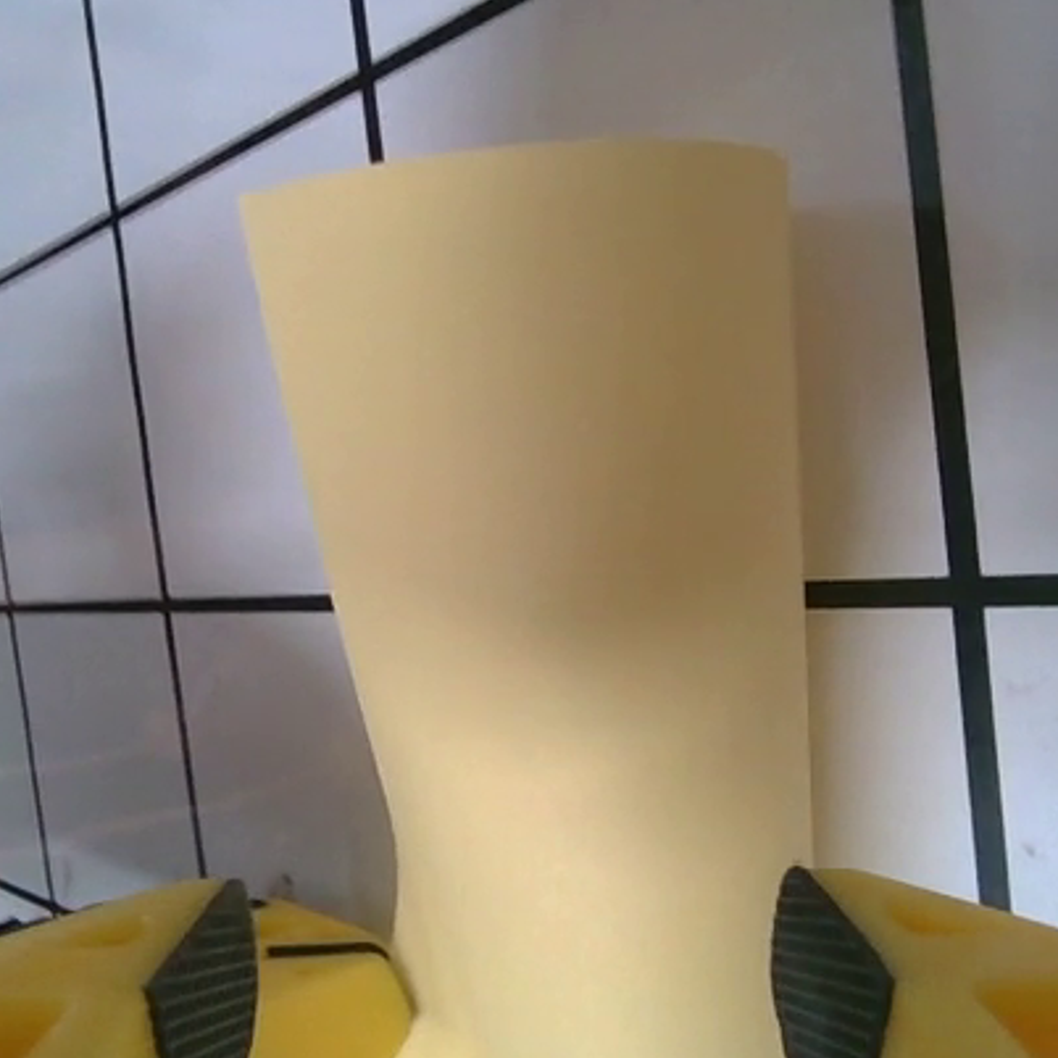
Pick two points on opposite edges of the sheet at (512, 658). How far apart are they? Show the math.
Real size: about 6.5 cm
Edges: (351, 665), (803, 647)
Size in pixels = sqrt((803 - 351)^2 + (665 - 647)^2) = 452 px
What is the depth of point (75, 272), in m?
0.280
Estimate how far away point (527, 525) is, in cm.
12.8
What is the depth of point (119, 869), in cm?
30.5
